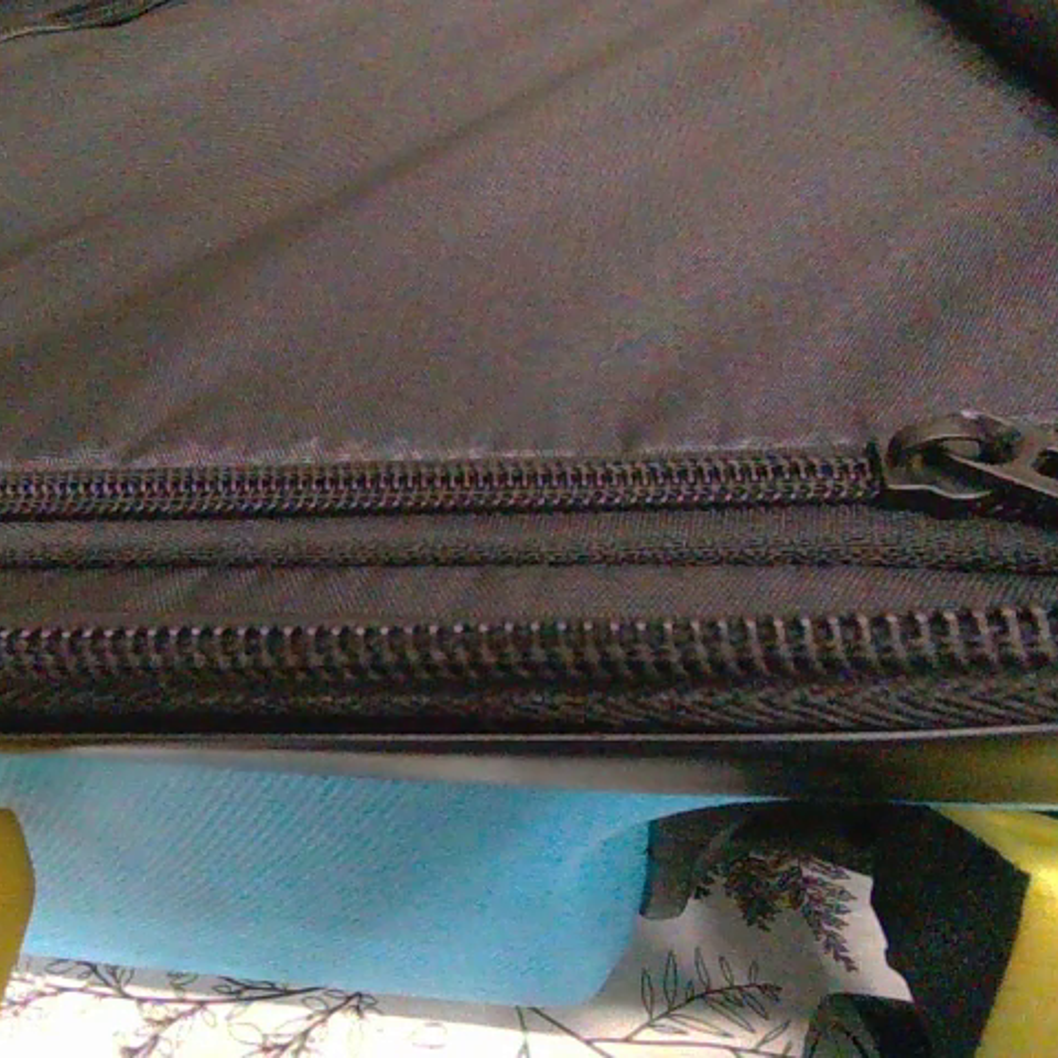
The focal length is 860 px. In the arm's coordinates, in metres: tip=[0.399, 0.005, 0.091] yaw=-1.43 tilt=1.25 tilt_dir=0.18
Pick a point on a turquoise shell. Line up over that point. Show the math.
Turquoise shell: pixel (276, 862)
Where the gripper would land: (453, 844)
Error right in the image ≈ -0.024 m
Error up in the image ≈ 0.004 m
Image right, in the arm's axes = (cos(yaw), sin(yaw)) = (cos(-1.43), sin(-1.43)) = (0.140, -0.990)
Image up, in the arm's axes = (-sin(yaw), cos(yaw)) = (0.990, 0.140)
Move = error right · image right + error up · image up = -0.024 · (0.140, -0.990) + 0.004 · (0.990, 0.140) = (0.001, 0.024) m
Target = tip + move = (0.399, 0.005) + (0.001, 0.024) = (0.400, 0.029) m
Distance to move = √(0.001² + 0.024²) = 0.024 m
Lined up to begin with (within 0.02 m)? 0.024 ≥ 0.02, so no
